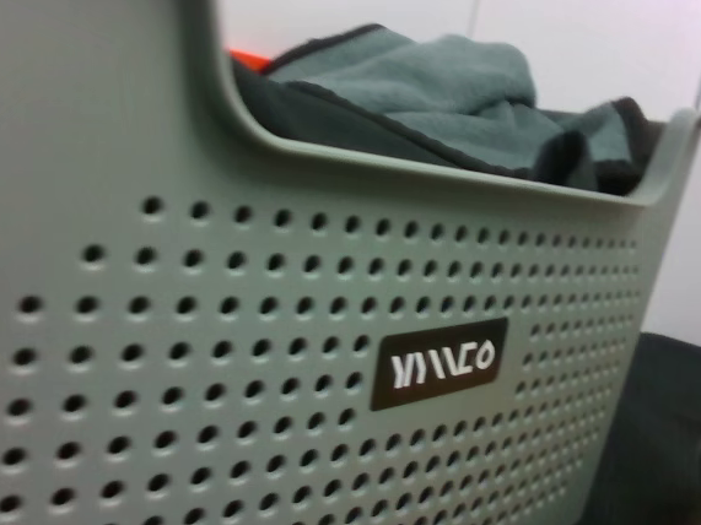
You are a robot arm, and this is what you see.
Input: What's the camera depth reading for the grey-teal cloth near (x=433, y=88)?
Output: Estimated at 33.8 centimetres.
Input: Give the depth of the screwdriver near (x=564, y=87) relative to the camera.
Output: This image doesn't seem to have a screwdriver in it.
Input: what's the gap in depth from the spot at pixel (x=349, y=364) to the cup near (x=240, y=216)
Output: I don't see the cup anywhere in the frame.
